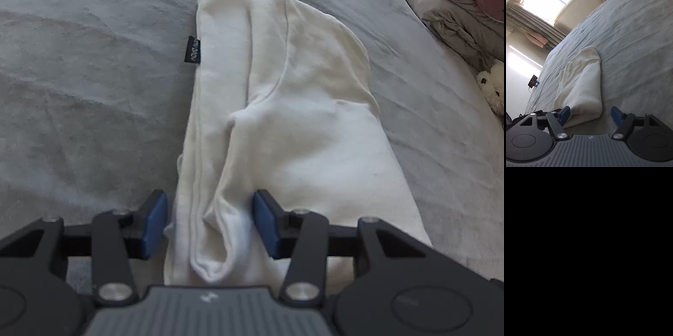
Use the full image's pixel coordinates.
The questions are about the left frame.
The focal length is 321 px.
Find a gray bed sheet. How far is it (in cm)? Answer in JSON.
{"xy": [20, 35], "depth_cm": 17.5}
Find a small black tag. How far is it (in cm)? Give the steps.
Position in the image: (191, 50)
Edges: (191, 63), (195, 37)
Apparent size = sqrt((195 - 191)^2 + (63 - 37)^2) = 26 px
True size: about 1.8 cm
Depth = focal length * true size / apparent size = 321 * 1.8 / 26 = 22.2 cm
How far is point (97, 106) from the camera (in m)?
0.171
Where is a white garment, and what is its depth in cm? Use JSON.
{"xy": [298, 121], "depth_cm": 17.9}
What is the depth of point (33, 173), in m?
0.137
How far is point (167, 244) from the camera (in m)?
0.137
